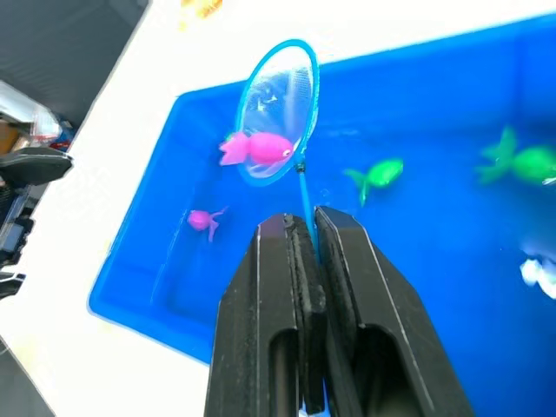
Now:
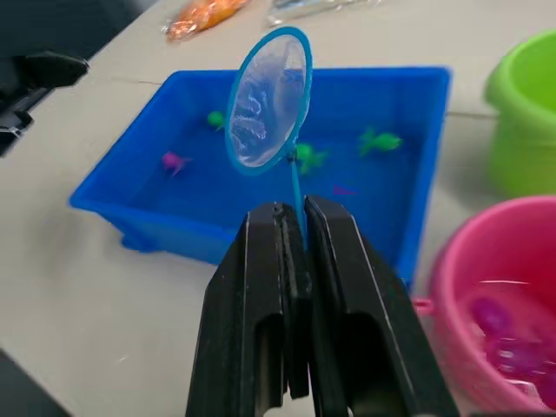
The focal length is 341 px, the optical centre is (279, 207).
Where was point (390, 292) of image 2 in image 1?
on the gripper
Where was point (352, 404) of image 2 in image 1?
on the gripper
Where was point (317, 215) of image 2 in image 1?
on the gripper
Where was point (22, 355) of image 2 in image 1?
out of view
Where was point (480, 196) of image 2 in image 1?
out of view
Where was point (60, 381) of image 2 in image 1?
out of view
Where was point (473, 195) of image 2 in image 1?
out of view
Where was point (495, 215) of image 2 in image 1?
out of view
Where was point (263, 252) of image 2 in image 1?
on the gripper
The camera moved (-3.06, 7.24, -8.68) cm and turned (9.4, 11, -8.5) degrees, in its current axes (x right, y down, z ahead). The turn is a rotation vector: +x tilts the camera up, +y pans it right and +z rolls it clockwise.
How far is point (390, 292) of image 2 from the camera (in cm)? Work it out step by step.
In image 1: it moves with the camera, so can't triangulate
Depth by eye ≈ 6.0 cm
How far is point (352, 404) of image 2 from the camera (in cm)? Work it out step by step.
In image 1: it moves with the camera, so can't triangulate
Depth by eye ≈ 6.0 cm
